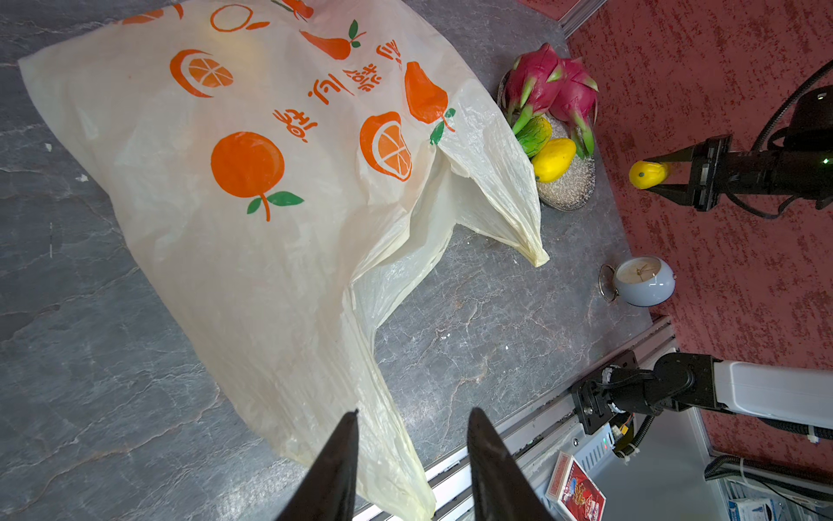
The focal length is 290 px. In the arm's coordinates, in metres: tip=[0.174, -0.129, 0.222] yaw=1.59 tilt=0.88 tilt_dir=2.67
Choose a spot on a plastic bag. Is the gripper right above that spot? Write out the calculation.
Plastic bag: pixel (290, 138)
Spot straight below the gripper: (299, 373)
Gap right in the image ≈ -0.040 m
Gap up in the image ≈ 0.148 m
Image right, in the arm's axes = (cos(yaw), sin(yaw)) = (cos(1.59), sin(1.59)) = (-0.019, 1.000)
Image up, in the arm's axes = (-sin(yaw), cos(yaw)) = (-1.000, -0.019)
Move = gap right × image right + gap up × image up = -0.040 × (-0.019, 1.000) + 0.148 × (-1.000, -0.019) = (-0.147, -0.043) m
New position = tip + move = (0.174, -0.129) + (-0.147, -0.043) = (0.027, -0.172) m
Distance to move = √((-0.147)² + (-0.043)²) = 0.153 m
Lined up (within 0.02 m)? 0.153 ≥ 0.02, so no
